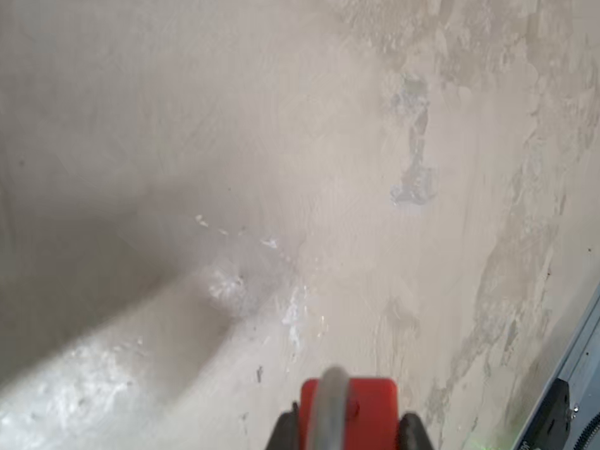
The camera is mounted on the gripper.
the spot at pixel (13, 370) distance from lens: 11 cm.
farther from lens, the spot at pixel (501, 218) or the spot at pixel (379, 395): The spot at pixel (501, 218).
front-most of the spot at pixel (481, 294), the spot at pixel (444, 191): The spot at pixel (444, 191).
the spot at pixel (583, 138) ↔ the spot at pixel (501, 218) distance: 16 cm.
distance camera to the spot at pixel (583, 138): 34 cm.
